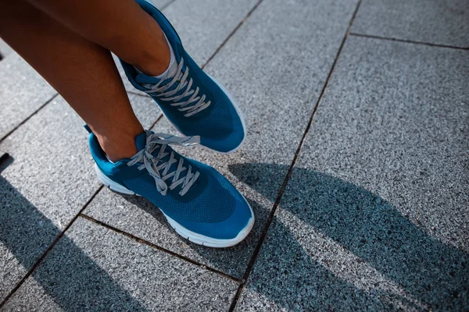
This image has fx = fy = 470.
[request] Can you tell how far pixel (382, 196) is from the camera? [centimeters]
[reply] 67.5 centimeters.
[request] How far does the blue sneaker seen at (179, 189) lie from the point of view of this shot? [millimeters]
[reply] Close to 657 millimeters.
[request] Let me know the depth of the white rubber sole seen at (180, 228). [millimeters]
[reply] Around 665 millimeters.
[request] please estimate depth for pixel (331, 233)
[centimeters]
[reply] Maybe 64.5 centimeters.
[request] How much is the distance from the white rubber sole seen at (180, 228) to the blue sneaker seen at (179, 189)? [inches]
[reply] roughly 2.2 inches
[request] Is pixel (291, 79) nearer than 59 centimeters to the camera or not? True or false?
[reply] False.
